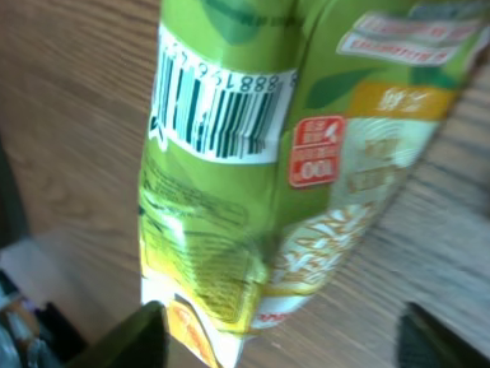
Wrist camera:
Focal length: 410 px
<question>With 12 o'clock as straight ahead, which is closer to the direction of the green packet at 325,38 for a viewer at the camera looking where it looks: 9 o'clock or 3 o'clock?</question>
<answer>3 o'clock</answer>
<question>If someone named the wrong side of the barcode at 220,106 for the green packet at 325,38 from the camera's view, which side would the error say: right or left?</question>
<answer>left</answer>
